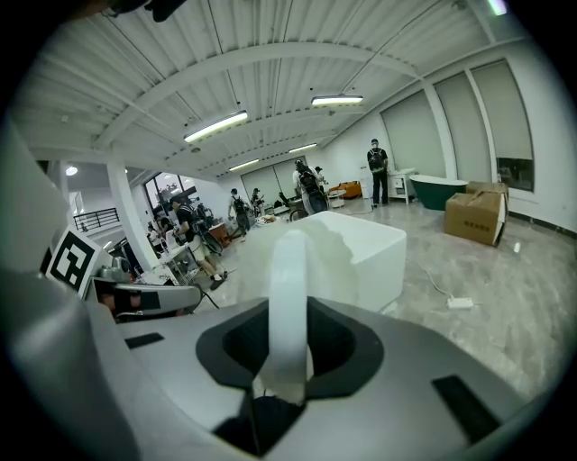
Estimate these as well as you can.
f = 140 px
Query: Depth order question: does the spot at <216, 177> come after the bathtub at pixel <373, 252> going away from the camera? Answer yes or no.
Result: yes
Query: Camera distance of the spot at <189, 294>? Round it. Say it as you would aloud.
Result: thirteen centimetres
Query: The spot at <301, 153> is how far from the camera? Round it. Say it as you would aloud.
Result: five hundred eighty-six centimetres
